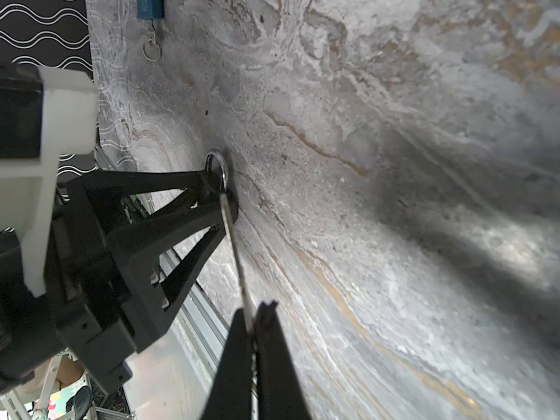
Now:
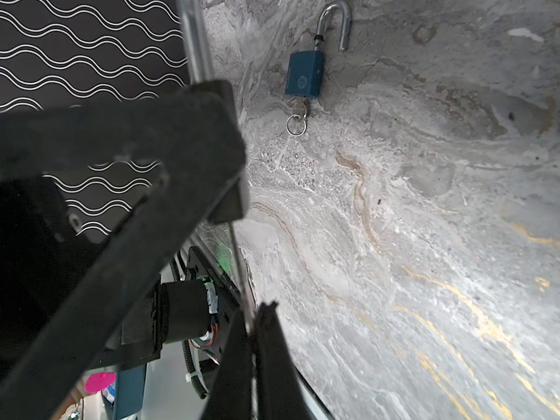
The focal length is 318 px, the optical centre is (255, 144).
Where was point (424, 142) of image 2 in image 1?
[223, 52]
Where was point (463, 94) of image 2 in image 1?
[238, 2]
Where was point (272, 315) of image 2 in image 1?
on the gripper
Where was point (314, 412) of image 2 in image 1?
[197, 295]
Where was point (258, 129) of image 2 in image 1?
[135, 58]
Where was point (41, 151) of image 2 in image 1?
moved
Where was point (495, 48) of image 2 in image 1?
out of view
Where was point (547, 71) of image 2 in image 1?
out of view
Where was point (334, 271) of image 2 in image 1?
hidden
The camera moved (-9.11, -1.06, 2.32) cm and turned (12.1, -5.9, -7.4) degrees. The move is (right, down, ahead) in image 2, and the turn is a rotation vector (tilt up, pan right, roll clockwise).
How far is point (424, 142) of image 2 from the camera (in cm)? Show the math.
In image 1: (223, 52)
Lens distortion: small, but non-square pixels can throw off triangulation
Estimated depth ≈ 18.1 cm
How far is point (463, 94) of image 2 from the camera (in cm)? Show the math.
In image 1: (238, 2)
Lens distortion: small, but non-square pixels can throw off triangulation
Estimated depth ≈ 16.4 cm
